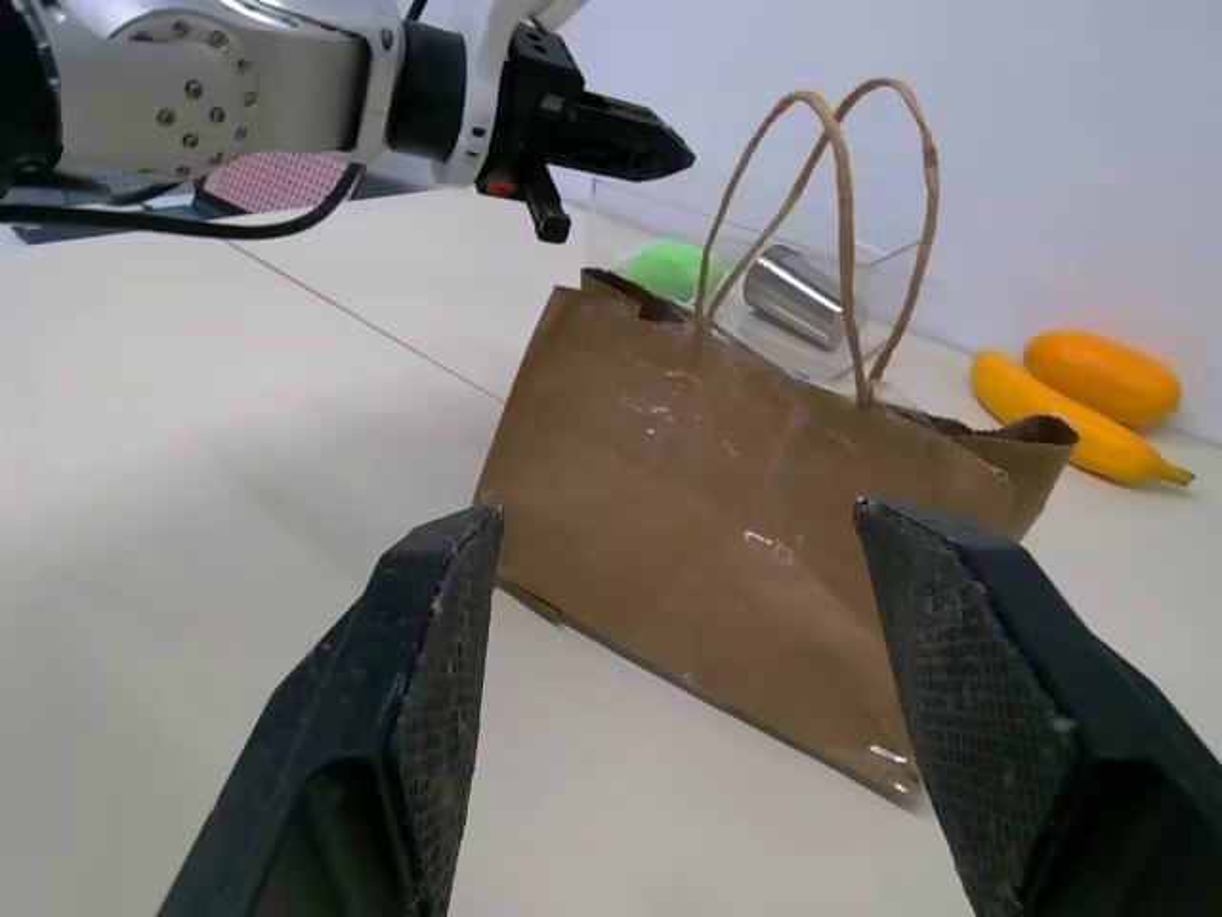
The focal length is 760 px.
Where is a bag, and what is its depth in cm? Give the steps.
Location: (676, 482)
Edges: (569, 288), (1042, 508)
Size in the image = sqrt((1042 - 569)^2 + (508 - 288)^2) = 522 px
Real size: about 19.1 cm
Distance = focal length * real size / size in the image = 760 * 19.1 / 522 = 27.8 cm
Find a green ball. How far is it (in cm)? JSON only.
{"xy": [663, 268], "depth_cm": 61.1}
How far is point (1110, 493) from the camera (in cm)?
49.8
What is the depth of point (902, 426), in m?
0.255
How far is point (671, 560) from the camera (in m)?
0.297
